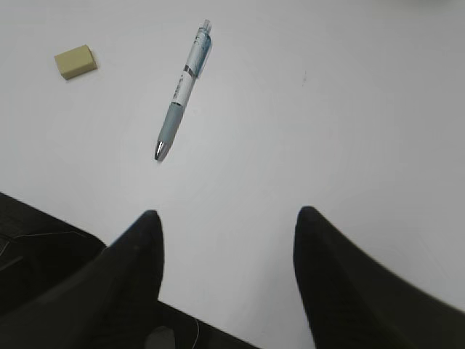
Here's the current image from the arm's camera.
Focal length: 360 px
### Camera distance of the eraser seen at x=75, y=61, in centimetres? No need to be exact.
~33 centimetres

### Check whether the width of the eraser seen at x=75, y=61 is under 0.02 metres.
No

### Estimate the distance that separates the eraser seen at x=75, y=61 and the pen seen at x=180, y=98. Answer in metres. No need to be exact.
~0.10 metres

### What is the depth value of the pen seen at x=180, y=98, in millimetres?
~324 millimetres

